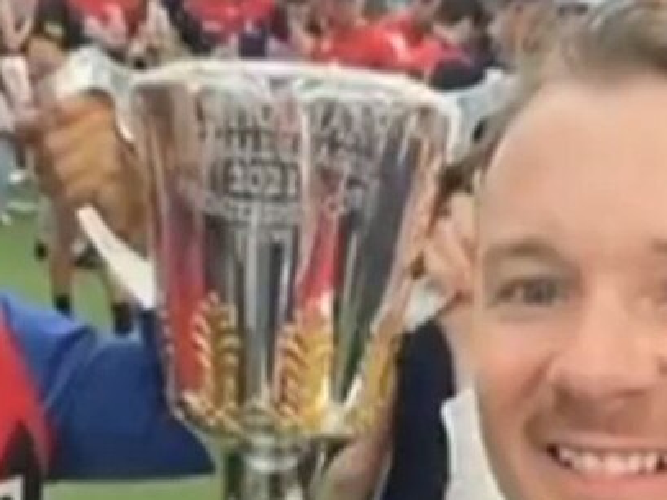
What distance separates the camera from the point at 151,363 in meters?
1.76

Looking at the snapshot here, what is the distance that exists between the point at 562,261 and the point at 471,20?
31.7 ft

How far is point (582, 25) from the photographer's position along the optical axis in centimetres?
107

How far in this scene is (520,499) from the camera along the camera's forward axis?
102 centimetres

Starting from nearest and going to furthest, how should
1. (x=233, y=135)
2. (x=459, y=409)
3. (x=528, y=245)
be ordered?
(x=528, y=245)
(x=233, y=135)
(x=459, y=409)

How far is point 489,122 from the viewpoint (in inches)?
46.0

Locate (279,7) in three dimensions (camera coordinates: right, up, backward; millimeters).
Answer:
(-250, 1121, -11407)

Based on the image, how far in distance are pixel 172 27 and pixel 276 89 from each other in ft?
32.4

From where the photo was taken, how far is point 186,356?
4.93ft

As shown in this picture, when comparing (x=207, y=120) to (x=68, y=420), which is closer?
(x=207, y=120)

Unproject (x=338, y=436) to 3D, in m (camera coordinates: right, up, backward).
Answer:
(0.00, -0.12, -1.52)

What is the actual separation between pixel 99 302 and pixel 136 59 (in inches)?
33.8

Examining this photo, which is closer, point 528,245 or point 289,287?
point 528,245

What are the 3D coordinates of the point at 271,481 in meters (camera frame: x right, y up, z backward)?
(-0.04, -0.14, -1.50)

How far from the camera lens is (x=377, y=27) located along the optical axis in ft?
34.4

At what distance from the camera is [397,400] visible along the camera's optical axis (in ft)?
5.79

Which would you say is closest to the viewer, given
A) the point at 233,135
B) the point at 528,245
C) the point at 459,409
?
the point at 528,245

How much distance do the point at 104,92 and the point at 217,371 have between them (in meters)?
0.26

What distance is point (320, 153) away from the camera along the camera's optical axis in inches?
56.6

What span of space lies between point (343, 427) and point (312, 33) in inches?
374

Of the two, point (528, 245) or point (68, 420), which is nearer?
point (528, 245)

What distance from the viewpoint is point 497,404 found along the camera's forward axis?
1.00m

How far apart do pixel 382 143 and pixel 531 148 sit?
17.2 inches
